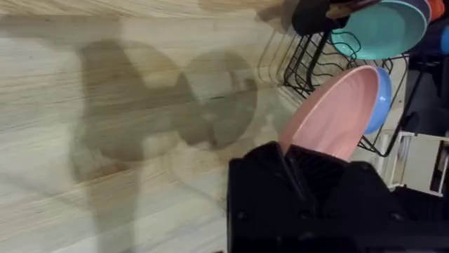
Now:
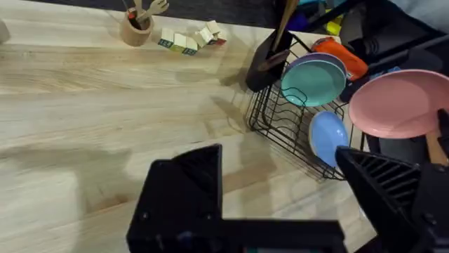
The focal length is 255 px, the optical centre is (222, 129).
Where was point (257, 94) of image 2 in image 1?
[300, 37]
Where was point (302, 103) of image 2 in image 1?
[352, 53]
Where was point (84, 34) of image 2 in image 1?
out of view
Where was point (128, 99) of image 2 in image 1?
[130, 32]
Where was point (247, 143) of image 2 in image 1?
[276, 100]
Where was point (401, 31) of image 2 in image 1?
out of view
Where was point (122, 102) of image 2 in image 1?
[121, 37]
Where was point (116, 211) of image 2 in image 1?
[114, 180]
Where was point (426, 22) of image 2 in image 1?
out of view
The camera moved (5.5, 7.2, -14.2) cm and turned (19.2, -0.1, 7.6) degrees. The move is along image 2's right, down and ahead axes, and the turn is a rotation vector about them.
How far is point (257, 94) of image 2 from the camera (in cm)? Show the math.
Same point in image 1: (300, 37)
Lens distortion: small
Without the rotation = (300, 37) rotated by (-19.2, 0.1, -7.6) degrees = (289, 117)
Parallax in x = 289 - 257 = 32 px
Pixels from centre = 289 - 222 = 67 px
Depth = (focal length · move right - pixels from centre · move ahead) / parallax = (255 · 5.5 - 67 · (-14.2)) / 32 = (1402.5 - (-951.4)) / 32 = 2353.9 / 32 = 73.6 cm
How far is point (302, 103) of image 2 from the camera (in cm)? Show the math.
Same point in image 1: (352, 53)
Lens distortion: small
Without the rotation = (352, 53) rotated by (-19.2, 0.1, -7.6) degrees = (341, 125)
Parallax in x = 341 - 302 = 39 px
Pixels from centre = 341 - 222 = 119 px
Depth = (focal length · move right - pixels from centre · move ahead) / parallax = (255 · 5.5 - 119 · (-14.2)) / 39 = (1402.5 - (-1689.8)) / 39 = 3092.3 / 39 = 79.3 cm
